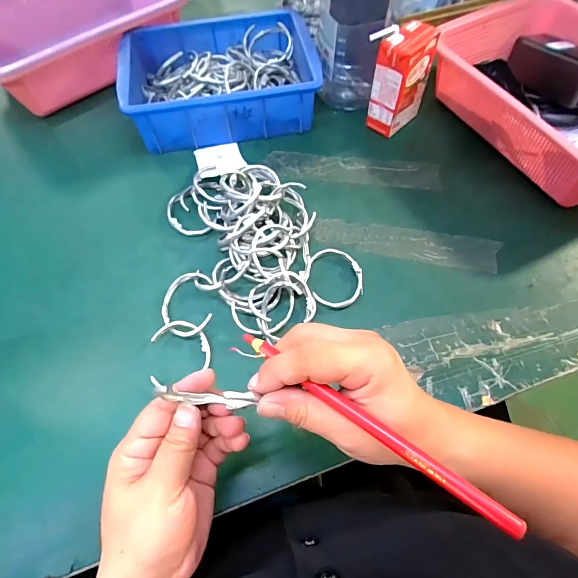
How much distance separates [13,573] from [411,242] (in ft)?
1.503

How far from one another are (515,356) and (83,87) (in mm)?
618

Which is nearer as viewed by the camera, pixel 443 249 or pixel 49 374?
pixel 49 374

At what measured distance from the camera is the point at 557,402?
39.31 inches

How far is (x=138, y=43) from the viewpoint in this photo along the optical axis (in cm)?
48.8

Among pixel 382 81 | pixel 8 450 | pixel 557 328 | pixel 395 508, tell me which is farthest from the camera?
pixel 382 81

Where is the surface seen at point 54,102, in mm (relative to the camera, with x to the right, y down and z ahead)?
(-316, -252, 488)

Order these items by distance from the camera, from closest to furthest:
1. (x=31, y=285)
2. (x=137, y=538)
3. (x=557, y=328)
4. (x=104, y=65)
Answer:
(x=137, y=538), (x=557, y=328), (x=31, y=285), (x=104, y=65)

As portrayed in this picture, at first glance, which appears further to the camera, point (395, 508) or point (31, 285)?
point (31, 285)

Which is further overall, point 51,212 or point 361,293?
point 51,212

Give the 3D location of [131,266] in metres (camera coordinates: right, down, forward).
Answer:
(-0.174, -0.025, 0.399)

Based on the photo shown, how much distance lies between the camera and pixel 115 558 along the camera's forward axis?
0.649 feet

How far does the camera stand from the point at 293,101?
1.446ft

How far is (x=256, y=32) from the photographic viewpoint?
1.682 feet

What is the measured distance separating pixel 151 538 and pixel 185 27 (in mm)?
576

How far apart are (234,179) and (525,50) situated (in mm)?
430

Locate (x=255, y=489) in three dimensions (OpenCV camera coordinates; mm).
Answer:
(-28, 165, 299)

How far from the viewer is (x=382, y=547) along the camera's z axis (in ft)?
0.667

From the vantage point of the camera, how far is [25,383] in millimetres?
342

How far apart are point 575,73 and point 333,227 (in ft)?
1.117

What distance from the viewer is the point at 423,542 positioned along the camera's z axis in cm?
19.8

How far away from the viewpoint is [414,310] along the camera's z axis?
14.43 inches

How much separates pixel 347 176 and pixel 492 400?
0.293 metres
